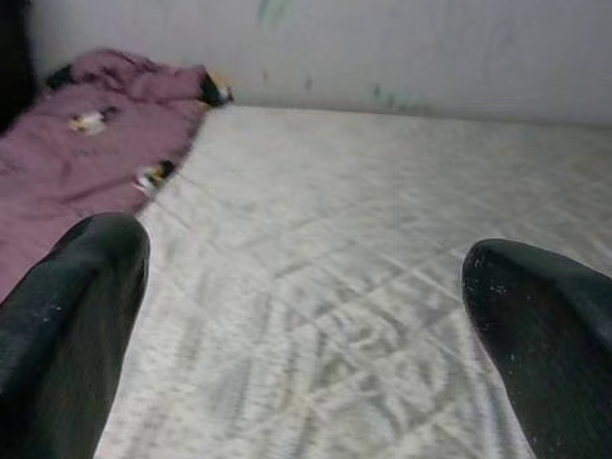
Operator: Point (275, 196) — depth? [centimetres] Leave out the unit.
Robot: 97.8
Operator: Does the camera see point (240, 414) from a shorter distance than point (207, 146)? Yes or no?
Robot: Yes
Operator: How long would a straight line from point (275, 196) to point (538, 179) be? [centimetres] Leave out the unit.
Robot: 55.8
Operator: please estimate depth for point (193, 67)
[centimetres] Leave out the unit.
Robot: 135.3
